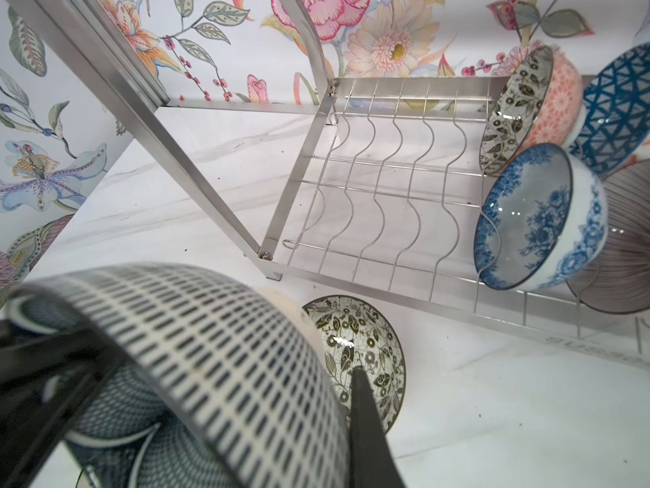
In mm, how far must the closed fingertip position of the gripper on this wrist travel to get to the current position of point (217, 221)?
188

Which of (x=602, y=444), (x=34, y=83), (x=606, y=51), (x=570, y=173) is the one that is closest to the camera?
(x=570, y=173)

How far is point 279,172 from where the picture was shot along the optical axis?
0.434 m

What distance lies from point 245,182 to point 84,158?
383mm

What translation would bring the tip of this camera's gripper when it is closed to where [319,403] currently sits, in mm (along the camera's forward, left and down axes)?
(-36, 0, -14)

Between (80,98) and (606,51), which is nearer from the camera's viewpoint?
(606,51)

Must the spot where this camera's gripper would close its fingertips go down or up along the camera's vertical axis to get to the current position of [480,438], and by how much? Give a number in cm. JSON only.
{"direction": "down", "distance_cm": 11.1}

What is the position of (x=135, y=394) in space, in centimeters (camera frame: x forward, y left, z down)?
(11.7, 8.0, 5.9)

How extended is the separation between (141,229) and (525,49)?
2.009 feet

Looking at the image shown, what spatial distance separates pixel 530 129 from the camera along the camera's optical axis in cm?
23.4

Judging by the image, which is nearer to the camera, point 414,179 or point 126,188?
point 414,179

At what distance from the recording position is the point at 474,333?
0.277 m

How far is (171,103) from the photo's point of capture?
2.084 feet

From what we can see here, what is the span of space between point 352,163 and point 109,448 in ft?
1.221

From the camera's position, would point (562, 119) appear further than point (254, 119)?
No

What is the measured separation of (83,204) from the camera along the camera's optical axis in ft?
1.668

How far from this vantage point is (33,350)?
0.081 meters

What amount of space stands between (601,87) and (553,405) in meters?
0.297

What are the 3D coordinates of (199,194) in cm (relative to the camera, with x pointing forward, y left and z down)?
(21.0, 9.8, -3.6)

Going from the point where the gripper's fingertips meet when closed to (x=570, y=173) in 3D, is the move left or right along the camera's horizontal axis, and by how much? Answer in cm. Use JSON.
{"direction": "right", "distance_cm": 16.4}

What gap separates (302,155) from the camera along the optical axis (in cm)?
34.4

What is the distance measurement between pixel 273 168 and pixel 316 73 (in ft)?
0.483

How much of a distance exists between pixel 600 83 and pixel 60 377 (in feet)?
1.495

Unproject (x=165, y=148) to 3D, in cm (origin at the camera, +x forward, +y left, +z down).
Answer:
(17.1, 10.1, -5.7)

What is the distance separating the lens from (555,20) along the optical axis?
0.315 metres

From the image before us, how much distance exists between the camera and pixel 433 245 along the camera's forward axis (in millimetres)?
324

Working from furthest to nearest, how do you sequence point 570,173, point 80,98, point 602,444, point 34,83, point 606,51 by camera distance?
point 80,98, point 34,83, point 606,51, point 602,444, point 570,173
